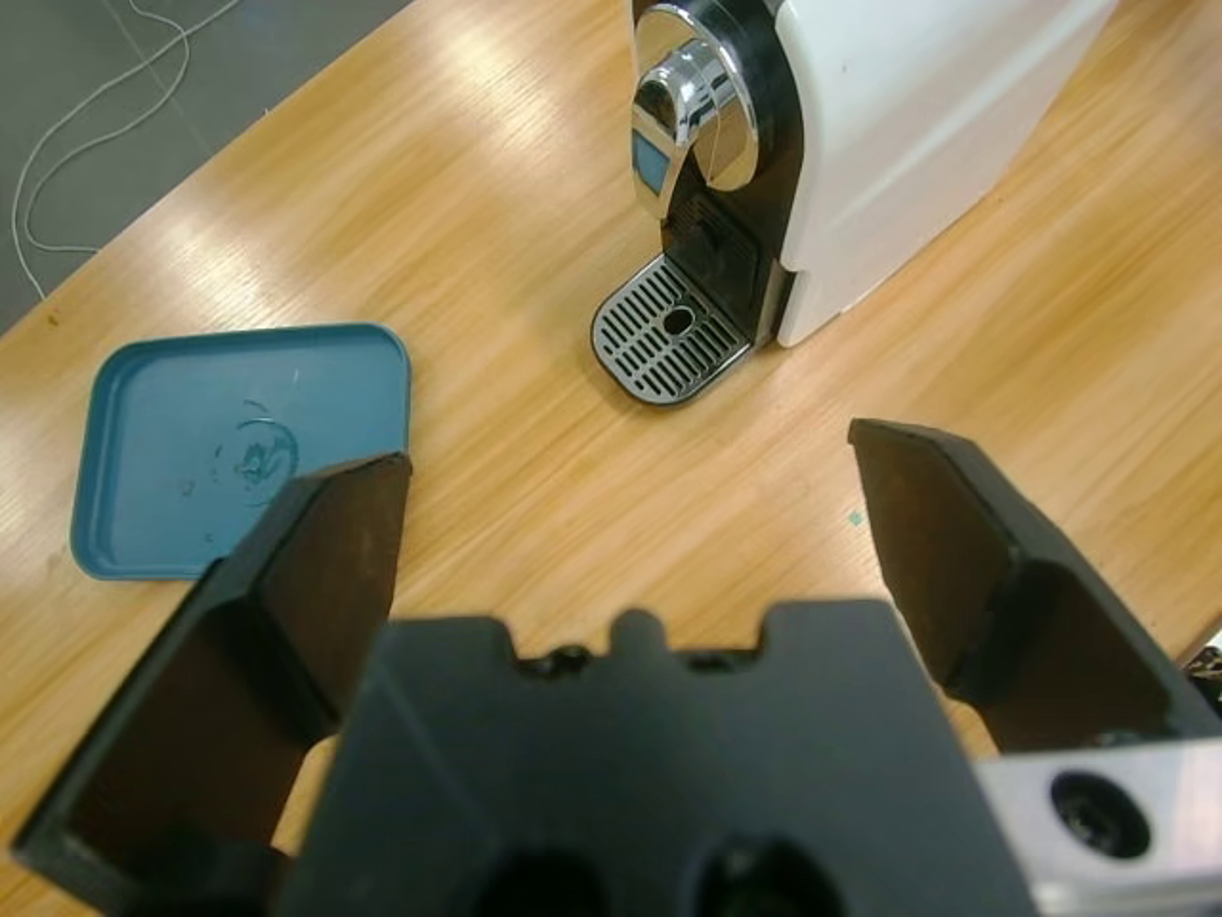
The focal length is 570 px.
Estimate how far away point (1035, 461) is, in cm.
33.1
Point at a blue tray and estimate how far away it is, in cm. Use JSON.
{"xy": [201, 425], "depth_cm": 39.7}
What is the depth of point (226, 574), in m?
0.074
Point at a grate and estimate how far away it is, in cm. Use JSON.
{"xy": [659, 335], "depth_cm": 34.5}
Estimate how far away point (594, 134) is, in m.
0.404
